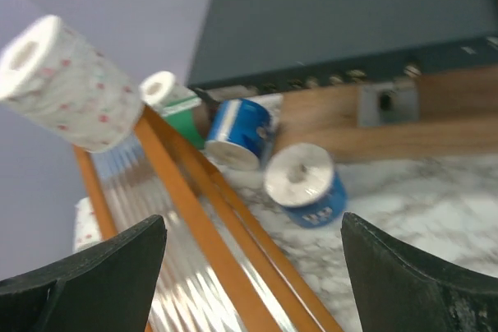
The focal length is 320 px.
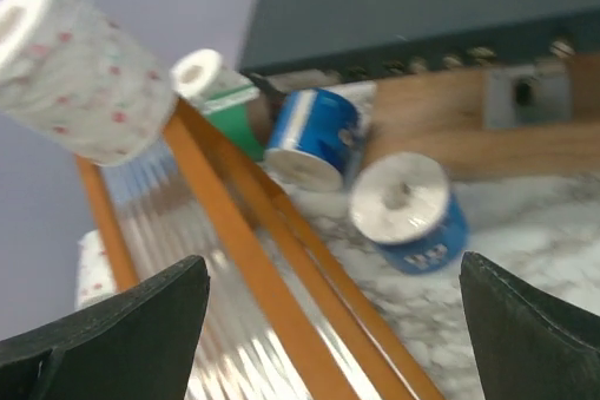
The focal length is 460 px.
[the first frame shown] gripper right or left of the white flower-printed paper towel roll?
right
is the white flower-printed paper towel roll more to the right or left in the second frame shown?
left
